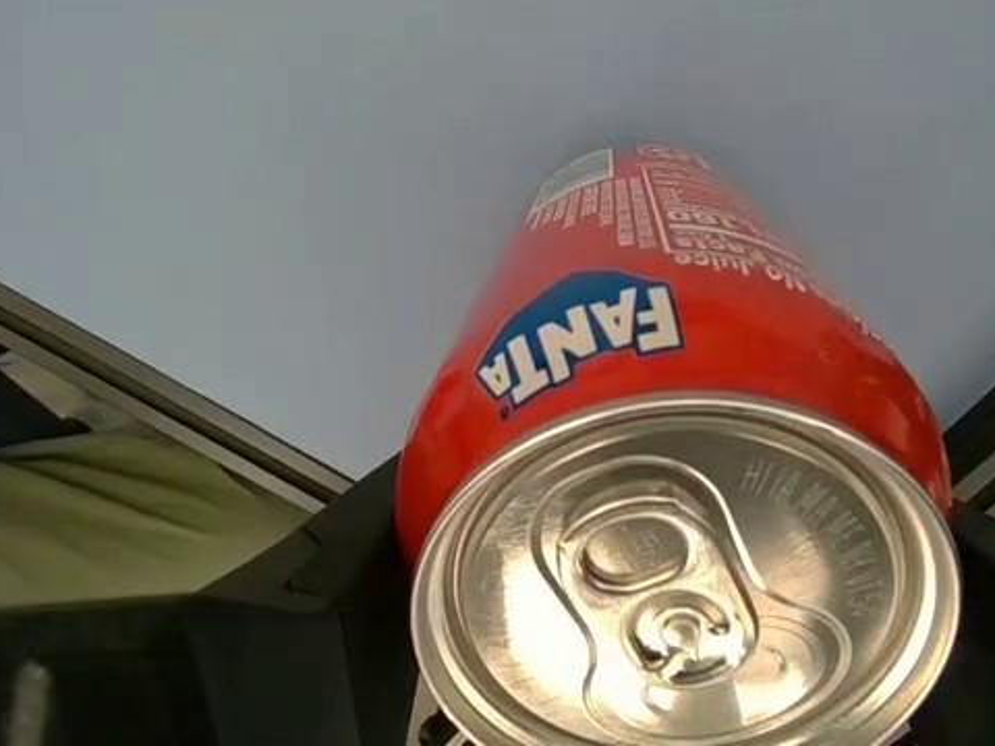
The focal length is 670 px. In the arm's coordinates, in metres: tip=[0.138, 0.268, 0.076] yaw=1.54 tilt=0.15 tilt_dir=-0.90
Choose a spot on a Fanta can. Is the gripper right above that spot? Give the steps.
Fanta can: at (674, 498)
Spot straight below the gripper: (655, 489)
Error right in the image ≈ 0.002 m
Error up in the image ≈ 0.025 m
Image right, in the arm's axes = (cos(yaw), sin(yaw)) = (cos(1.54), sin(1.54)) = (0.031, 1.000)
Image up, in the arm's axes = (-sin(yaw), cos(yaw)) = (-1.000, 0.031)
Move = error right × image right + error up × image up = 0.002 × (0.031, 1.000) + 0.025 × (-1.000, 0.031) = (-0.025, 0.003) m
Goal = tip + move = (0.138, 0.268) + (-0.025, 0.003) = (0.113, 0.271) m
Length of the move = √((-0.025)² + 0.003²) = 0.025 m
Lined up (within 0.02 m)? 0.025 ≥ 0.02, so no
